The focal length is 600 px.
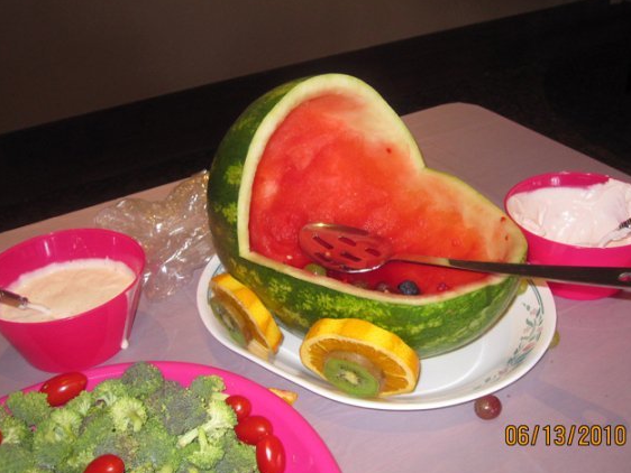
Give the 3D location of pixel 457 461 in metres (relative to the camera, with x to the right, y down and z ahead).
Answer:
(0.15, 0.24, 0.64)

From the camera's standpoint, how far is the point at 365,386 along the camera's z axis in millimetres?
673

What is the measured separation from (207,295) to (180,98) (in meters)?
2.36

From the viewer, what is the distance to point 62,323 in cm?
71

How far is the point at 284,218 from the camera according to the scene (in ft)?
2.92

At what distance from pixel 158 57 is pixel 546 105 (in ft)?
6.30

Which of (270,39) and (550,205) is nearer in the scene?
(550,205)

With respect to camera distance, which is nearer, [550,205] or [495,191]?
[550,205]

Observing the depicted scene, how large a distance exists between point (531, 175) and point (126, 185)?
1798 mm

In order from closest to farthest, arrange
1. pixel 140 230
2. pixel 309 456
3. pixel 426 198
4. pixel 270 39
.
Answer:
pixel 309 456, pixel 426 198, pixel 140 230, pixel 270 39

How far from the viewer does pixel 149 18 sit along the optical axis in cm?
273

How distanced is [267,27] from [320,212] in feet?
7.91

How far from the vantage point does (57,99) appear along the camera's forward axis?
8.89ft

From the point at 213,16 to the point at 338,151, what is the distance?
226 cm

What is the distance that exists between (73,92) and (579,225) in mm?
2443

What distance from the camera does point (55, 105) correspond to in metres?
2.72

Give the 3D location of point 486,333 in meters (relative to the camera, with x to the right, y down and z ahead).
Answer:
(0.22, 0.13, 0.78)

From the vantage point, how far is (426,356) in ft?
2.38

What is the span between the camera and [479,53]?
3.53m

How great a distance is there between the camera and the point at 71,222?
105cm

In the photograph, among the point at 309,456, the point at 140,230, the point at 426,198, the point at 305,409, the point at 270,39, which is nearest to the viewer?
the point at 309,456

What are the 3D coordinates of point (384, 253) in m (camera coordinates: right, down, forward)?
(0.09, 0.02, 0.79)

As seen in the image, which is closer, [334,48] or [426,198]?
[426,198]
